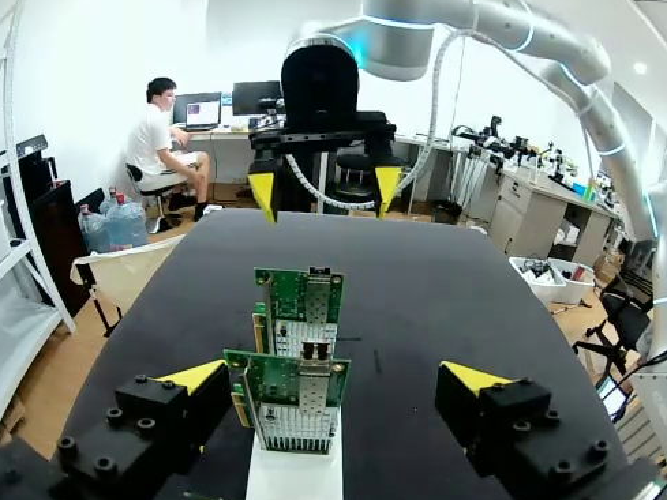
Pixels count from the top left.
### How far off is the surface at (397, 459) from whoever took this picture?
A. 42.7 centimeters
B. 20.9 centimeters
B. 20.9 centimeters

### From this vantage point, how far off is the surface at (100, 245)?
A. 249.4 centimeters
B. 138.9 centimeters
B. 138.9 centimeters

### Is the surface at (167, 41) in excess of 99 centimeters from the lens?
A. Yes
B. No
A. Yes

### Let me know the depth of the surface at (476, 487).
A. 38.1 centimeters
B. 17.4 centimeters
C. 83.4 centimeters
B. 17.4 centimeters

